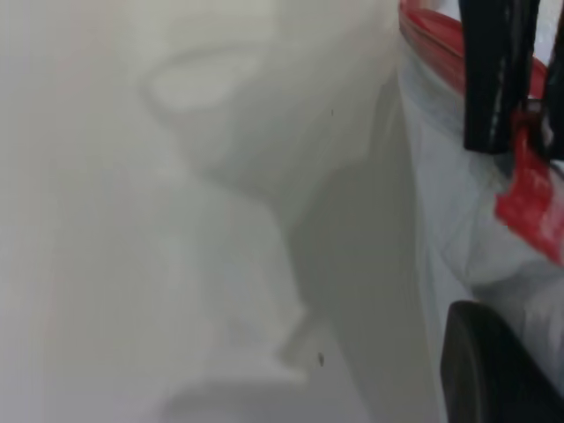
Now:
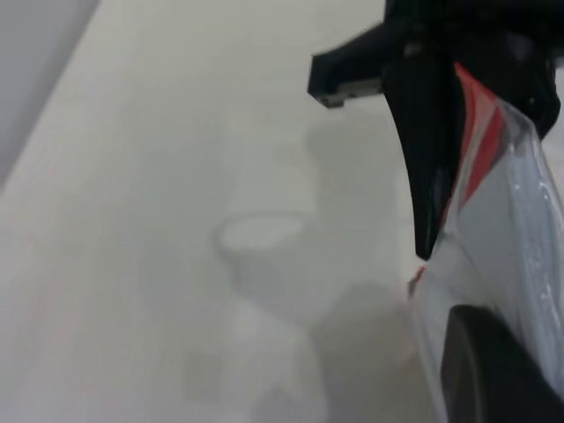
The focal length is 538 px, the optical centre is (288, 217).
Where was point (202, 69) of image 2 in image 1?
out of view
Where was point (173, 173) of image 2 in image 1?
out of view
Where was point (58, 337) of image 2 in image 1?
out of view
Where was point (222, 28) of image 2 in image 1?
out of view
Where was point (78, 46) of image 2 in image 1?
out of view
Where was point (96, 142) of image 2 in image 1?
out of view
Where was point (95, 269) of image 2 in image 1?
out of view
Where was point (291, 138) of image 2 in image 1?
out of view
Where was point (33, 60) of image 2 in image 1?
out of view
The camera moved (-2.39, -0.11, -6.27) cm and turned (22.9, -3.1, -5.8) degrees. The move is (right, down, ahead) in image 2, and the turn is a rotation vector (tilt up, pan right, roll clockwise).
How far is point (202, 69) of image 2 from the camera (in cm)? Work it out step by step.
Same point in image 1: out of view, so can't triangulate
Depth by eye ≈ 45.2 cm
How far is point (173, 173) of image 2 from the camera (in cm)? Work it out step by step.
Same point in image 1: out of view, so can't triangulate
Depth by eye ≈ 39.3 cm
